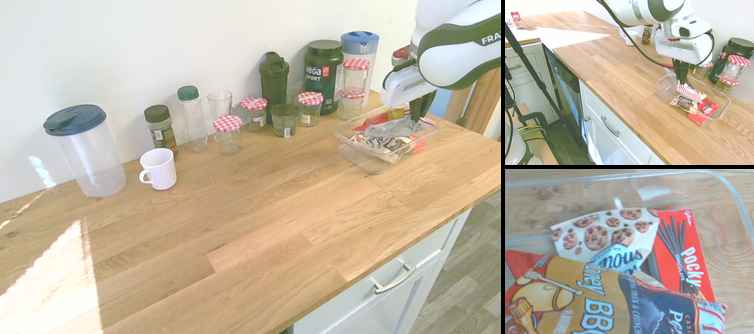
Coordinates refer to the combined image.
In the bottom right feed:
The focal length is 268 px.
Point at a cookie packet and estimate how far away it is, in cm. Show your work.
Position in the image: (598, 231)
Edges: (556, 247), (654, 239)
Apparent size = sqrt((654 - 556)**2 + (247 - 239)**2) = 98 px
Actual size ~ 11.1 cm
Distance from the camera = focal length * actual size / apparent size = 268 * 11.1 / 98 = 30.4 cm
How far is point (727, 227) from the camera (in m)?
0.391
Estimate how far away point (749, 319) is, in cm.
35.7
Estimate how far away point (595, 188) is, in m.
0.354
